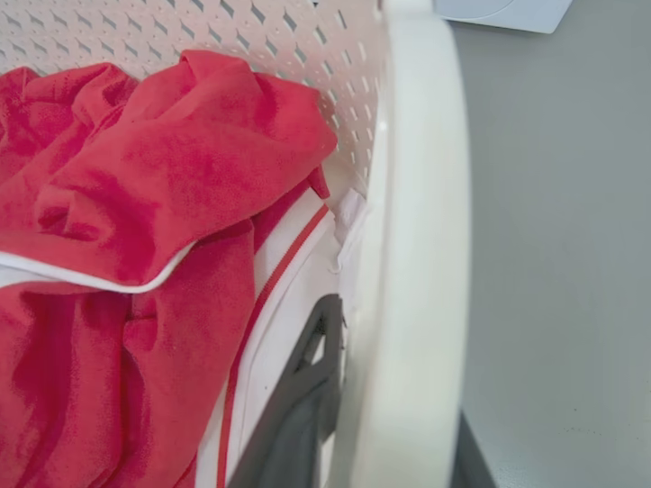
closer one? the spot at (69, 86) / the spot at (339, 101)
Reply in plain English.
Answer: Between the spot at (69, 86) and the spot at (339, 101), the one that comes first in depth is the spot at (339, 101).
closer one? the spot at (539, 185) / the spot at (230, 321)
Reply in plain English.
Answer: Between the spot at (539, 185) and the spot at (230, 321), the one that comes first in depth is the spot at (230, 321).
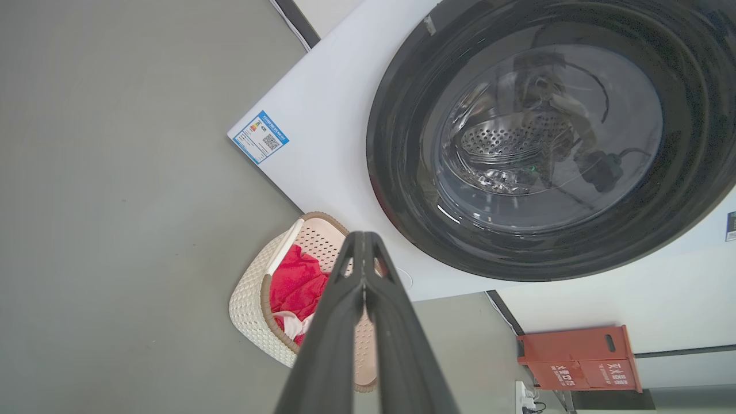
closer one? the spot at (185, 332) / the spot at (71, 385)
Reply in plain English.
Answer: Between the spot at (185, 332) and the spot at (71, 385), the one that comes first in depth is the spot at (71, 385).
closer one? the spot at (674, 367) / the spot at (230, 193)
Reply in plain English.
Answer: Between the spot at (674, 367) and the spot at (230, 193), the one that comes first in depth is the spot at (230, 193).
